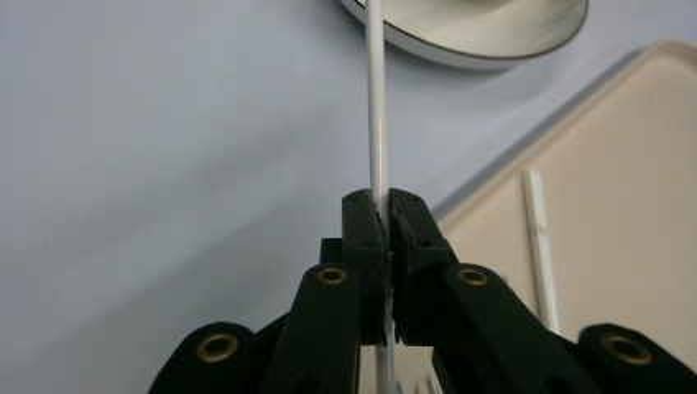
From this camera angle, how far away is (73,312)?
0.476ft

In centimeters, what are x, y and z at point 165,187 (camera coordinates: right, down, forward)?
(-8.8, -0.5, 17.1)

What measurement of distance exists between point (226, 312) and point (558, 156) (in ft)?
0.657

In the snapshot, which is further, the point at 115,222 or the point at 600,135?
the point at 600,135

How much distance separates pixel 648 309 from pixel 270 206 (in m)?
0.199

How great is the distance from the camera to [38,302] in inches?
5.69

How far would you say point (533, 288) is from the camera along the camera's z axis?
0.578 feet

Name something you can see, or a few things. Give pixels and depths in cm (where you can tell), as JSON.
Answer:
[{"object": "white saucer", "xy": [493, 38], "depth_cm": 23.6}, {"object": "white chopstick", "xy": [377, 99]}]

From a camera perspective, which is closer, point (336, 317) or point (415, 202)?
point (336, 317)

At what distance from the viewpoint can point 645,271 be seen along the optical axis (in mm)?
189

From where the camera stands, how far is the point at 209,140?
0.184m

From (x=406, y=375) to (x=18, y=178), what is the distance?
19.5cm

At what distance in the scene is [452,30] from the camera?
235mm

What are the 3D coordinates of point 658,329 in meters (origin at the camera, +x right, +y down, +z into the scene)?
(0.155, 0.066, 0.177)

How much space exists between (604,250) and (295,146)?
0.574 feet

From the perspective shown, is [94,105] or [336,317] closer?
[336,317]

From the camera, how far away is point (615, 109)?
0.234 m

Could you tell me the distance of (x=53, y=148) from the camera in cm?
17.0
